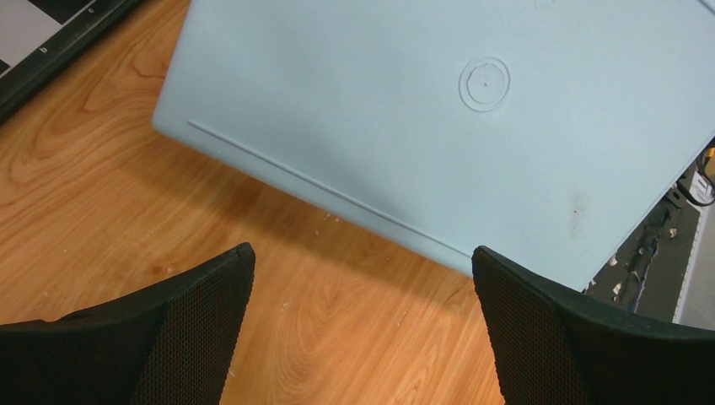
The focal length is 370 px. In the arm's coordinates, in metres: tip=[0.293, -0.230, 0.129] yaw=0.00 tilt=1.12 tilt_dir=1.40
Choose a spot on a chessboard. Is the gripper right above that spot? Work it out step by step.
Chessboard: pixel (51, 29)
Where the gripper would land: (309, 265)
Error right in the picture ≈ -0.163 m
Error up in the picture ≈ 0.127 m
Picture right, in the arm's axes = (cos(yaw), sin(yaw)) = (cos(0.00), sin(0.00)) = (1.000, 0.000)
Picture up, in the arm's axes = (-sin(yaw), cos(yaw)) = (0.000, 1.000)
Move = error right × picture right + error up × picture up = -0.163 × (1.000, 0.000) + 0.127 × (0.000, 1.000) = (-0.163, 0.127) m
New position = tip + move = (0.293, -0.230) + (-0.163, 0.127) = (0.130, -0.103) m
Distance to move = √((-0.163)² + 0.127²) = 0.207 m
Lined up (within 0.02 m)? 0.207 ≥ 0.02, so no
